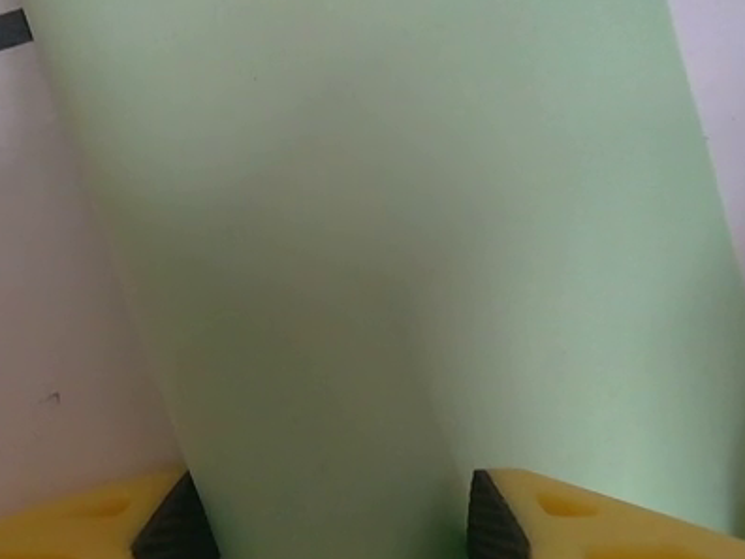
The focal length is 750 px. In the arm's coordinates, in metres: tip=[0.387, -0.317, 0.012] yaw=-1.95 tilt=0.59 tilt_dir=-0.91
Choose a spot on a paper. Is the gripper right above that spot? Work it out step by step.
Paper: pixel (401, 191)
Spot straight below the gripper: (333, 501)
Gap right in the picture ~ 0.011 m
Gap up in the picture ~ 0.040 m
Picture right, in the arm's axes = (cos(yaw), sin(yaw)) = (cos(-1.95), sin(-1.95)) = (-0.370, -0.929)
Picture up, in the arm's axes = (-sin(yaw), cos(yaw)) = (0.929, -0.370)
Move = gap right * picture right + gap up * picture up = 0.011 * (-0.370, -0.929) + 0.040 * (0.929, -0.370) = (0.033, -0.025) m
New position = tip + move = (0.387, -0.317) + (0.033, -0.025) = (0.420, -0.342) m
Distance to move = sqrt(0.033**2 + (-0.025)**2) = 0.041 m
Lined up (within 0.02 m)? 0.041 >= 0.02, so no
